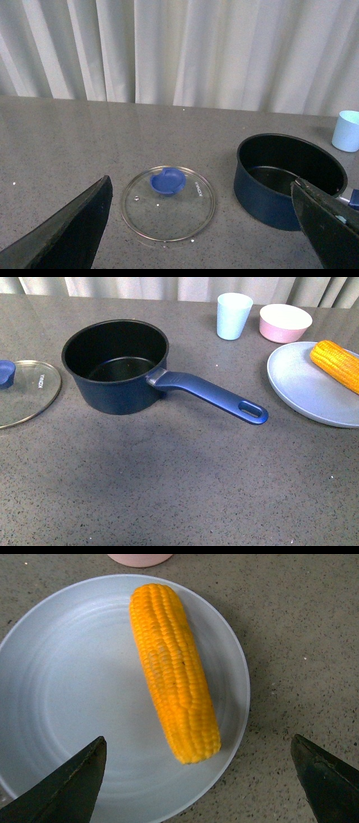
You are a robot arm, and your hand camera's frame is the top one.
Relative to my fingers, the lid near (169, 203) is on my left.
To bring the jaws onto the lid near (169, 203) vertically in the wrist view, the gripper should travel 9.1 inches down.
Along where the gripper points, the separation between its tips and the lid near (169, 203) is 8.2 inches.
